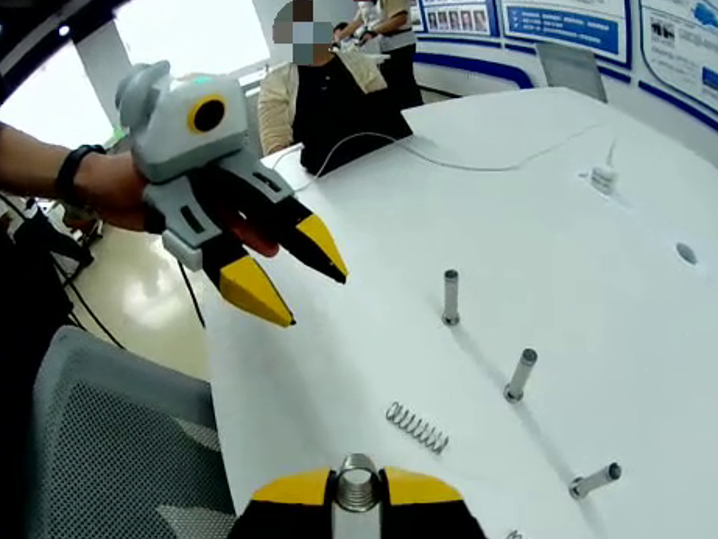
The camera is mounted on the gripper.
Answer this for the image: the point at (436, 460) closer to the camera than the point at (285, 279)?
Answer: yes
What depth would a depth sensor at the camera report for the point at (391, 161)?
Answer: 21.5 in
How much farther than the point at (318, 405) is the point at (492, 147) from the camera?
Answer: 11.0 in
What distance separates the point at (419, 45) from the camera?
Answer: 121.1 in
If you stretched a string from the point at (492, 147) straight to the point at (285, 279), how long would it be?
Answer: 17.0 in
I'd like to know the distance between the point at (318, 405) and the point at (419, 45).
Answer: 156.4 in
How far does the point at (142, 254) lie from the point of view of this shot?
Answer: 90.3 in
